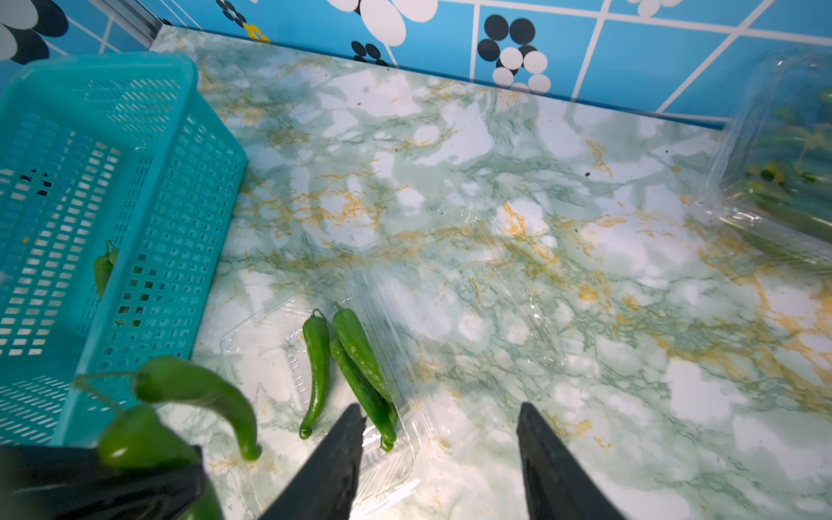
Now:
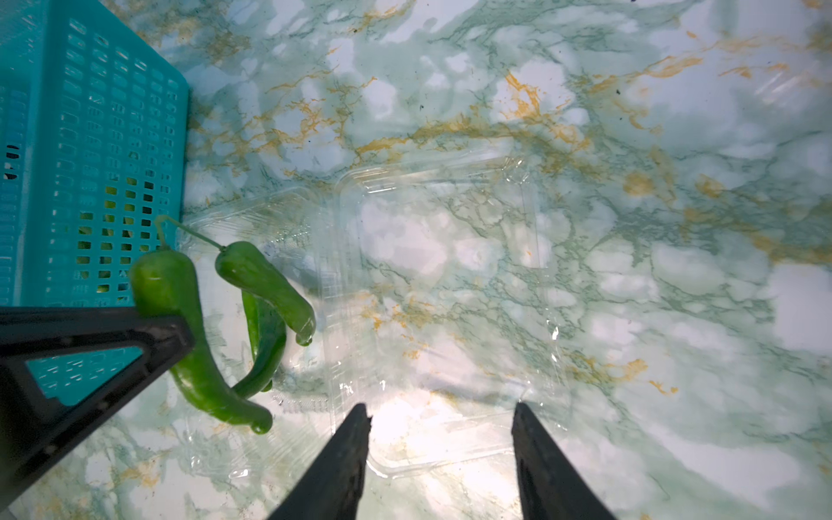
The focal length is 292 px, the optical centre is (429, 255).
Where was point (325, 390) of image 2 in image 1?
hidden
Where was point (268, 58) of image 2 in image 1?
[322, 153]
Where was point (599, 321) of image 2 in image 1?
[560, 389]
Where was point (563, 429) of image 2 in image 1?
hidden
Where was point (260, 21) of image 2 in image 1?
[319, 125]
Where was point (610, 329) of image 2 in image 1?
[567, 396]
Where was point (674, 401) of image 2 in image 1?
[610, 453]
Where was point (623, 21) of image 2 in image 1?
[580, 187]
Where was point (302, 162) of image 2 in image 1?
[339, 237]
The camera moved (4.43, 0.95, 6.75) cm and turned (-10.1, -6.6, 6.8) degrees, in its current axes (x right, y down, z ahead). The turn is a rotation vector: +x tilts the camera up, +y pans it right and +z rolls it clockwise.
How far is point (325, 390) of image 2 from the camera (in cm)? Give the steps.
Match in image 1: hidden, so can't triangulate
Depth by eye ≈ 22.8 cm
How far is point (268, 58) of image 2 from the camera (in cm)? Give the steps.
Match in image 1: (322, 153)
Lens distortion: small, but non-square pixels can throw off triangulation
Depth by eye ≈ 26.8 cm
